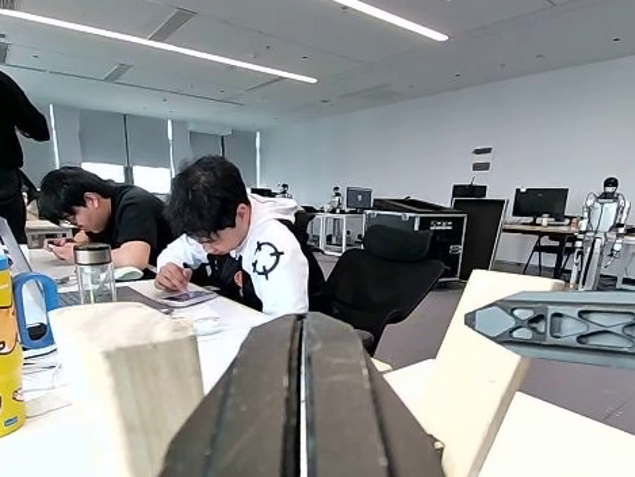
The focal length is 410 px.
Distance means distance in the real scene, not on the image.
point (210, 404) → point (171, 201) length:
100 cm
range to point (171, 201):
99 cm
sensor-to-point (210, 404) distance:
6 cm
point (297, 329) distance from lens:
9 cm
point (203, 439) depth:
6 cm
